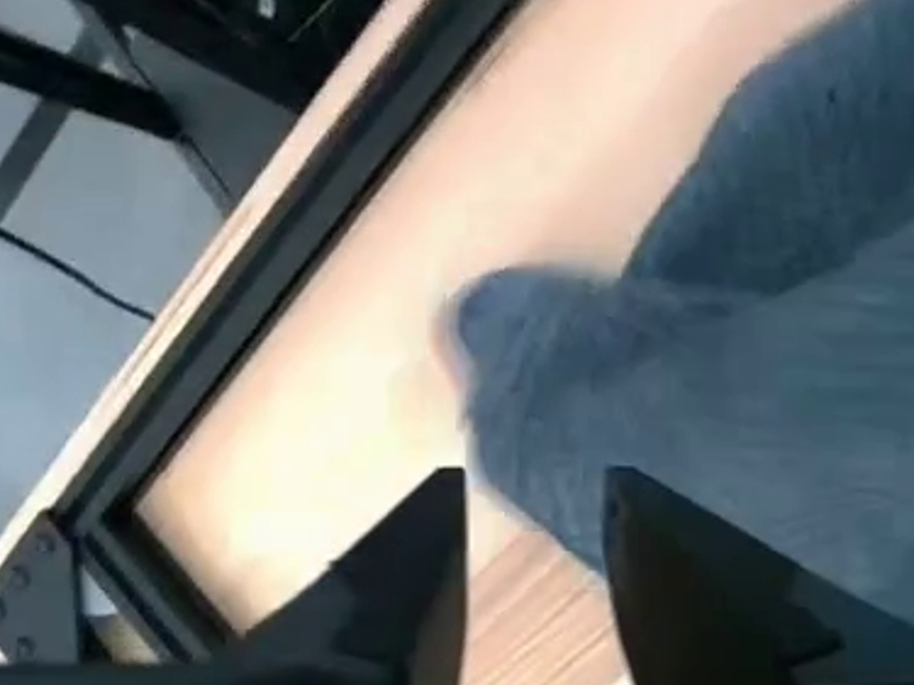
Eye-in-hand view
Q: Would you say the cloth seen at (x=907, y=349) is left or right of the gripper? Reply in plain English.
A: In the photo, the cloth seen at (x=907, y=349) is found to the right of the gripper.
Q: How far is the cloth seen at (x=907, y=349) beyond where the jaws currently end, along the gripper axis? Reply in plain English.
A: The gripper's remaining advance to be level with the cloth seen at (x=907, y=349) is 126 millimetres.
